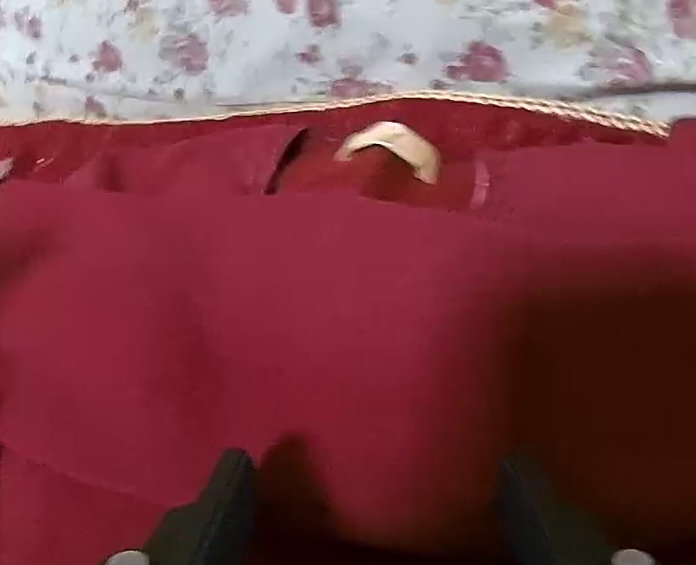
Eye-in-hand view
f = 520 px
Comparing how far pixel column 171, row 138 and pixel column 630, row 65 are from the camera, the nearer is pixel column 630, row 65.
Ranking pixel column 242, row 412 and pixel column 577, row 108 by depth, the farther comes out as pixel column 577, row 108.
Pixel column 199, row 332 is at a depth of 0.150 metres.
